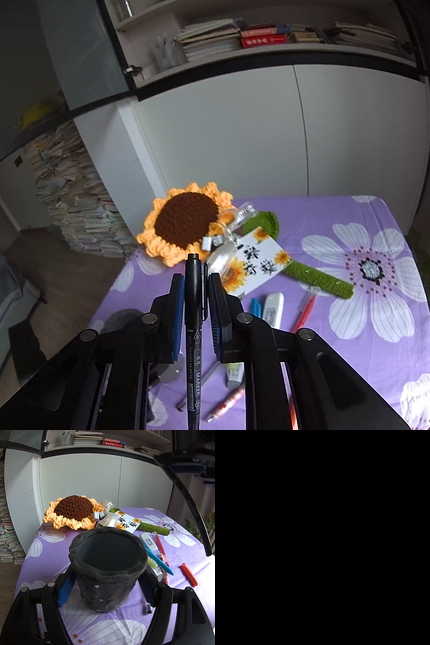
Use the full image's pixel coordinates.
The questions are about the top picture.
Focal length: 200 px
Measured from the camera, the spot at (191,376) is 0.098 meters away.
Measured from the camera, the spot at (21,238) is 2.130 meters away.
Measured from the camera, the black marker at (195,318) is 0.108 meters away.
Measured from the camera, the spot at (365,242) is 0.301 meters away.
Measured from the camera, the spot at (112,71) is 0.481 meters away.
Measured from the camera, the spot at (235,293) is 0.277 meters away.
